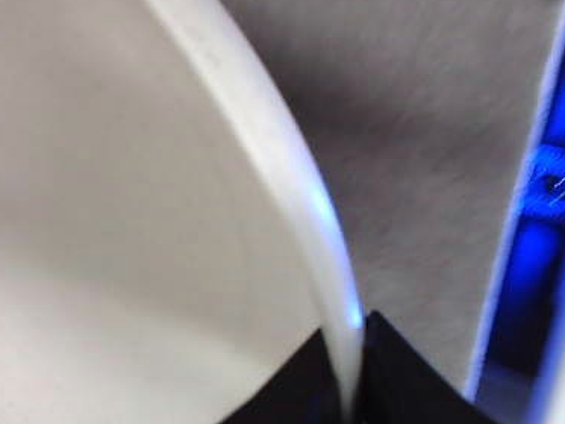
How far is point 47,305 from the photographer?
0.190 metres

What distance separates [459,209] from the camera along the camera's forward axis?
0.722 feet

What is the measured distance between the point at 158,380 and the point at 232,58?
0.108m

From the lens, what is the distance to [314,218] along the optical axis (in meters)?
0.097

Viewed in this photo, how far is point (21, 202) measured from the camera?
0.174 meters

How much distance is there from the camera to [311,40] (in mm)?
223

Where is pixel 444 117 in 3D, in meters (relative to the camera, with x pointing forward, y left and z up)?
(0.218, -0.052, 0.031)

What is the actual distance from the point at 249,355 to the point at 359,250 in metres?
0.086

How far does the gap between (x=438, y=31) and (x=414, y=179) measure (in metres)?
0.048

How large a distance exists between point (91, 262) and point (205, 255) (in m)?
0.040

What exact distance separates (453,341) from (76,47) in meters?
0.153

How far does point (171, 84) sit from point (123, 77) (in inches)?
0.48

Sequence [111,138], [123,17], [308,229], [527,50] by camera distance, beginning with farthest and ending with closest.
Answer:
[527,50] > [111,138] > [123,17] > [308,229]

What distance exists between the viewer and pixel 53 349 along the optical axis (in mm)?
196

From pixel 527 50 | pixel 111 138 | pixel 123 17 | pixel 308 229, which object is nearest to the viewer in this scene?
pixel 308 229

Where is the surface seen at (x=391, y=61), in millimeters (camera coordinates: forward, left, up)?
(219, -35, 49)

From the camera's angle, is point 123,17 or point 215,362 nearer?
point 123,17

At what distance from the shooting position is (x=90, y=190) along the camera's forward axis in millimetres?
156

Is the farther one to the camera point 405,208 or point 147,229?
point 405,208

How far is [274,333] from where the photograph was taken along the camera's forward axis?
142 millimetres

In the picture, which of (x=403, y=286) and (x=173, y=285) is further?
(x=403, y=286)

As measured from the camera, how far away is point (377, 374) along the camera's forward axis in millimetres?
104

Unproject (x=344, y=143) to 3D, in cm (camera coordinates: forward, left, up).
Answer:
(22.5, -2.0, 2.3)
